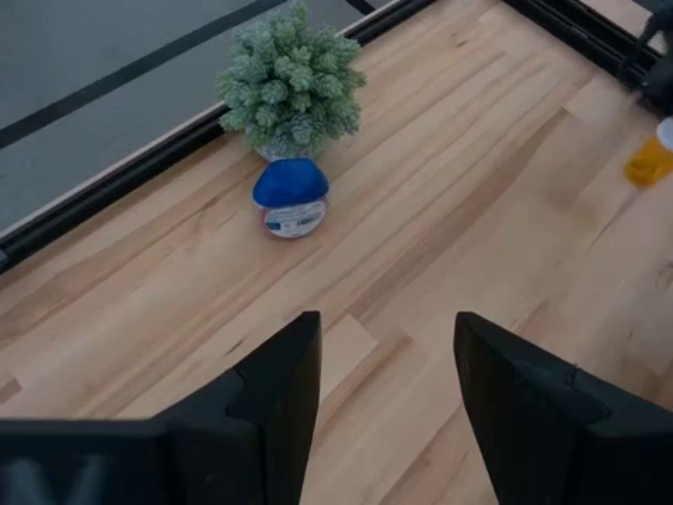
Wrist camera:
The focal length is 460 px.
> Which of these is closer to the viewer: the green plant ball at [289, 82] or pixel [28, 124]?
The green plant ball at [289, 82]
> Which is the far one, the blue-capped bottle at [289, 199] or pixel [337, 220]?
Pixel [337, 220]
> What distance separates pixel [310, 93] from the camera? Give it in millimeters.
429 mm
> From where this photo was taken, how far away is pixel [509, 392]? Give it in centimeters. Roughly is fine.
8 cm
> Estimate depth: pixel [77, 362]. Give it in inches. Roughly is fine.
16 in
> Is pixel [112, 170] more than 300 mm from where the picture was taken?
Yes
